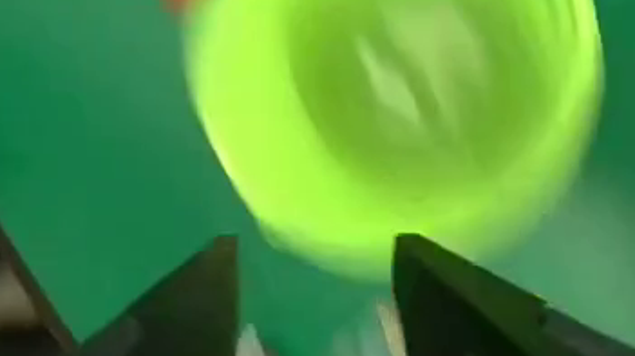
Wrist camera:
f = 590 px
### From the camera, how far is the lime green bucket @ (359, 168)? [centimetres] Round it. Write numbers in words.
twenty-five centimetres

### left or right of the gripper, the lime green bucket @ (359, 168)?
right

